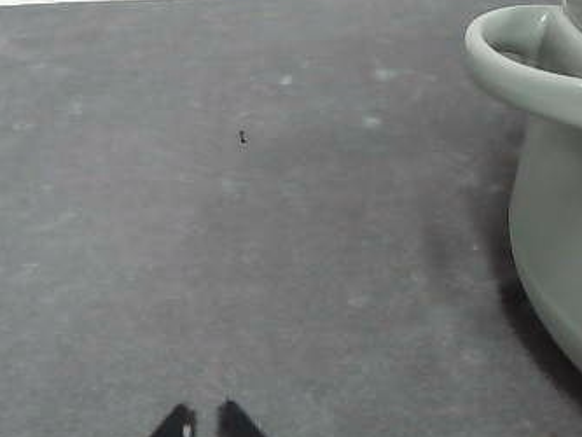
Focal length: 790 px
**Question:** Depth estimate for the spot at pixel [469, 392], please. Tell me briefly.
**Answer:** I'd say 29.4 centimetres.

**Question:** When you look at this photo, can you tell me which of the two, the spot at pixel [567, 245] or the spot at pixel [117, 247], is positioned farther away from the camera that took it? Tell me briefly.
**Answer:** The spot at pixel [117, 247] is further away.

**Question:** Depth to the grey table seen at [72, 217], please. Tell me briefly.
**Answer:** It's about 40.3 centimetres away.

**Question:** Which one's nearer, the spot at pixel [242, 93] or the spot at pixel [458, 233]? Tell me briefly.
**Answer:** The spot at pixel [458, 233], by the look of it.

**Question:** quick check: the spot at pixel [170, 334] or the spot at pixel [93, 163] closer to cam? Tell me briefly.
**Answer:** The spot at pixel [170, 334].

